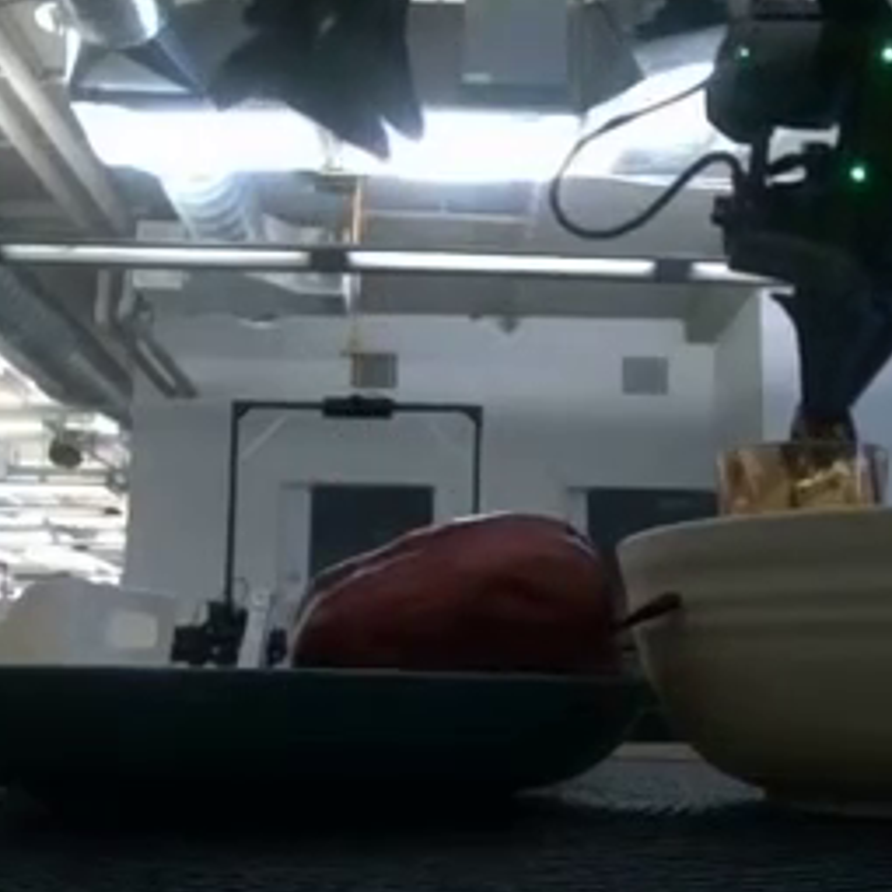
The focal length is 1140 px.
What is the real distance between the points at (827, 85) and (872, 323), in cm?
13.2
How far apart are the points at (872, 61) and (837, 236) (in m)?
0.086
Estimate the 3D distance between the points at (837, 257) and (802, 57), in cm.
13.5
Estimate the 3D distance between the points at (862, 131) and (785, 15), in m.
0.096
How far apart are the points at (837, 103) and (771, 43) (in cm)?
4.9
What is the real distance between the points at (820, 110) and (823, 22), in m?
0.043
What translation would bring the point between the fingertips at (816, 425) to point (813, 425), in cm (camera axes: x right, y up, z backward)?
-0.5, -0.1, 0.8
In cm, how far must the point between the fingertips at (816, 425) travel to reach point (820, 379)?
3.2
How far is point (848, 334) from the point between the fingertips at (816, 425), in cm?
6.2
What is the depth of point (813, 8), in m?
0.623
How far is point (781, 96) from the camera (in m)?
0.617
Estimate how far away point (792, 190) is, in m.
0.622
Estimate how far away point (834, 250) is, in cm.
54.5
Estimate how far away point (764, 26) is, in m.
0.625
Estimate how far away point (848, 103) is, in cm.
59.5
